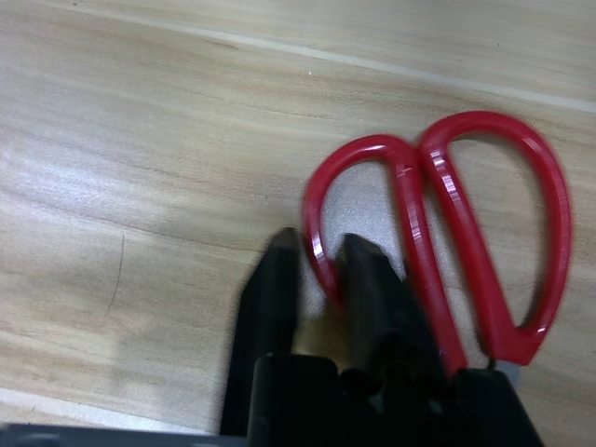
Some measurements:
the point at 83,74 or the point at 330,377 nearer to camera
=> the point at 330,377
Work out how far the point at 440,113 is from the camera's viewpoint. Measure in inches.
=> ~4.6 inches
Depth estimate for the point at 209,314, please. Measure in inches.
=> ~4.6 inches
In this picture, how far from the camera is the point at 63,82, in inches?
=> ~5.1 inches
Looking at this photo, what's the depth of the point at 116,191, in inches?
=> ~4.9 inches
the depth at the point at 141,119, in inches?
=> ~4.9 inches
